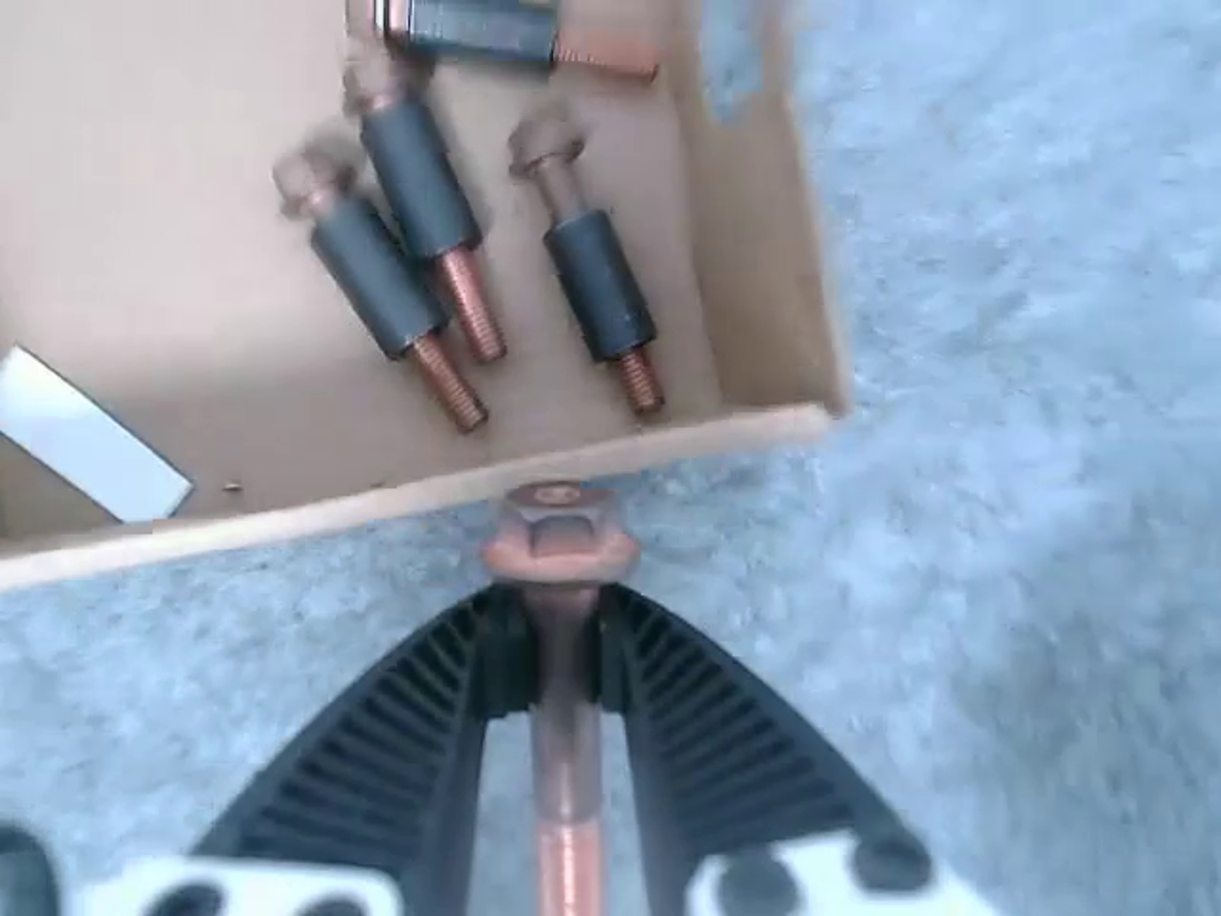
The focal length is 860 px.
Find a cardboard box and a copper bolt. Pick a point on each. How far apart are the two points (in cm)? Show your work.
Cardboard box: pixel (159, 277), depth ≈ 21.1 cm
Copper bolt: pixel (426, 352), depth ≈ 20.7 cm
Difference across the image ≈ 6.8 cm
Depth difference = 21.1 - 20.7 = 0.4 cm
Distance = √(difference across the image² + depth difference²) = √(6.8² + 0.4²) = 6.8 cm
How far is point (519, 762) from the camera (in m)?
0.23
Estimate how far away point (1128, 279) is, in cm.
24.6
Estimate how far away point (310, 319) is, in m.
0.22
